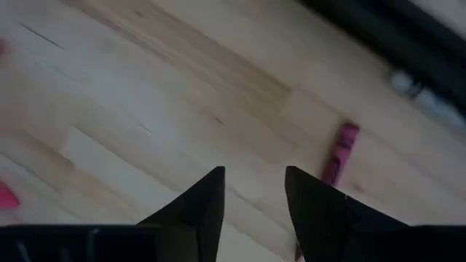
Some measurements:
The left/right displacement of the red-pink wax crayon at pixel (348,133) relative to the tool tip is 5 cm to the right.
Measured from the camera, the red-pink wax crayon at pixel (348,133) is 13 cm away.
